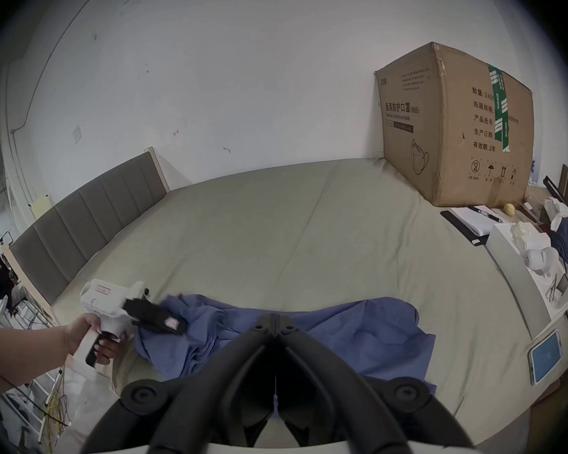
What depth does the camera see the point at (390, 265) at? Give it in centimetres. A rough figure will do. around 34 cm
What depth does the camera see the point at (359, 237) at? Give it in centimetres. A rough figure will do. around 42 cm
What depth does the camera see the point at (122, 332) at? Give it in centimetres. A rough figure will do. around 23 cm
